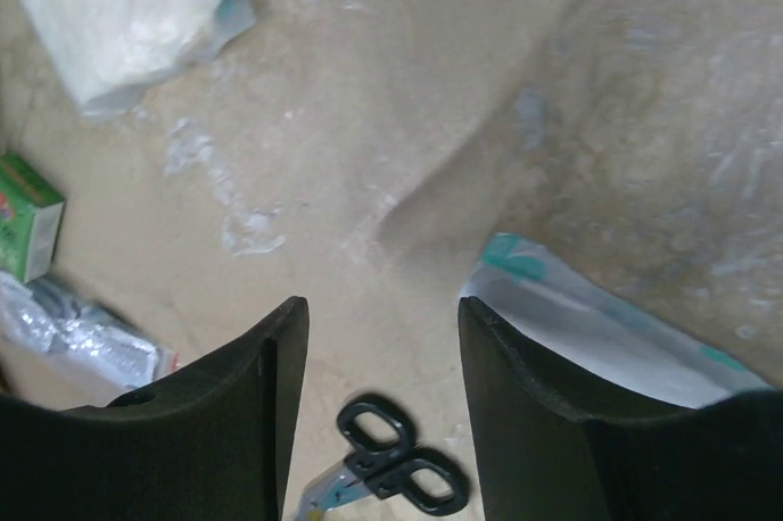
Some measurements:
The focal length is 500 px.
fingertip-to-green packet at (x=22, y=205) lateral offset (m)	left by 0.164
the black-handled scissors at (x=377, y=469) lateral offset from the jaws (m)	left by 0.003
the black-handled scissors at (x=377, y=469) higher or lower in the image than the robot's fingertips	lower
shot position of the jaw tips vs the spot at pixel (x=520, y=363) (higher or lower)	higher
